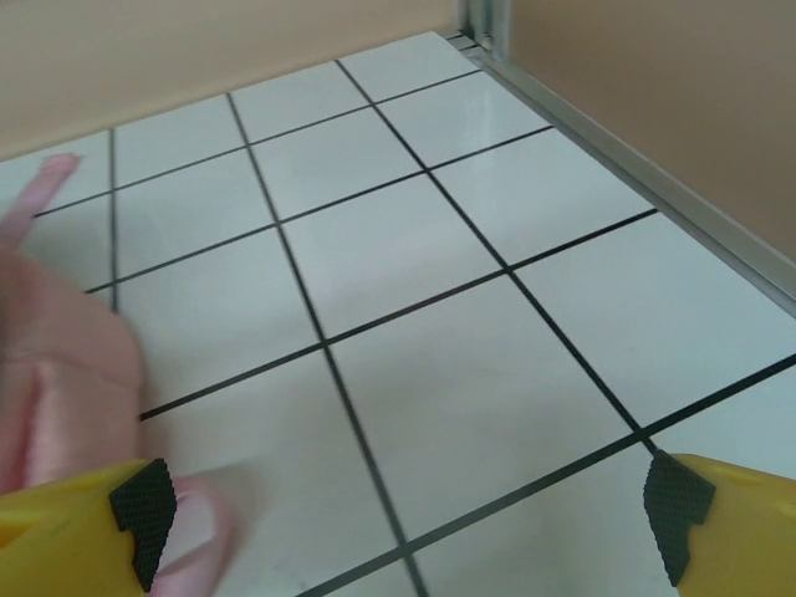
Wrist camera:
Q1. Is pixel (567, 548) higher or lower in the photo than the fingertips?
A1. Lower.

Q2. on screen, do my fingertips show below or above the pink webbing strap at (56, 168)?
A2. Below.

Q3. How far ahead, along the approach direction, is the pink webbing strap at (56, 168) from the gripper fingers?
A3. 30.8 centimeters.

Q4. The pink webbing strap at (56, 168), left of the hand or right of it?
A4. Left.

